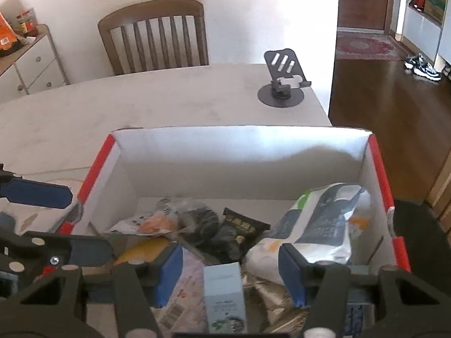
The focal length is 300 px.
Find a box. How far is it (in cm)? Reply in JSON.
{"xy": [380, 186], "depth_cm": 23.9}
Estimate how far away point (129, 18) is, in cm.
105.7
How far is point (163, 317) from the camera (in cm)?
24.0
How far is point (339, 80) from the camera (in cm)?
194.1
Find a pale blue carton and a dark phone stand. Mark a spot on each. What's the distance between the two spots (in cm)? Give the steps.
Pale blue carton: pixel (224, 291), depth ≈ 21.9 cm
Dark phone stand: pixel (285, 80), depth ≈ 46.6 cm
Offset across the image ≈ 26.1 cm
Depth offset = 46.6 − 21.9 = 24.7 cm
Total distance = √(offset across the image² + depth offset²) = √(26.1² + 24.7²) = 35.9 cm
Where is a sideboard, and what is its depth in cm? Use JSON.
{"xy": [19, 72], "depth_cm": 92.8}
